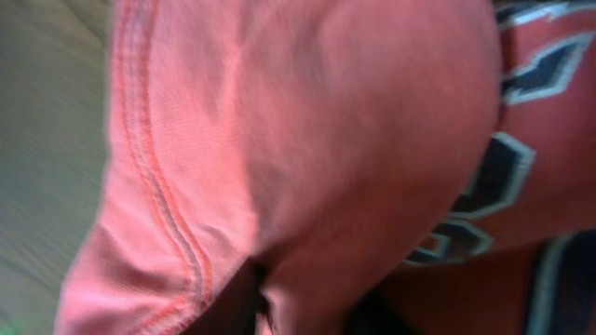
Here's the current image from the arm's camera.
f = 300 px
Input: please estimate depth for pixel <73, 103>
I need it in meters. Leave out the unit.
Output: 0.184
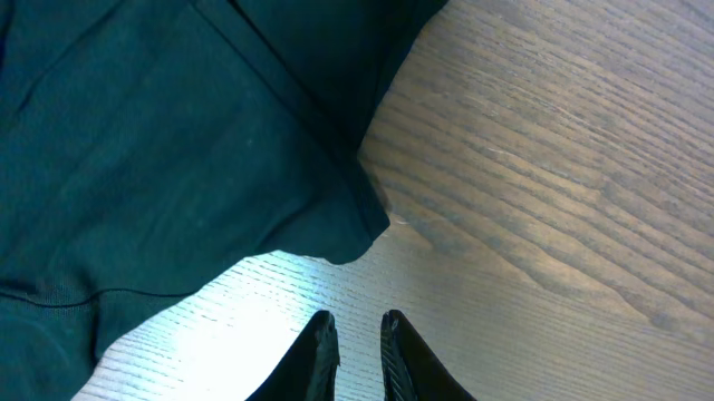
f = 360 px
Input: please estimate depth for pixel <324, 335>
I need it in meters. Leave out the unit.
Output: 0.079
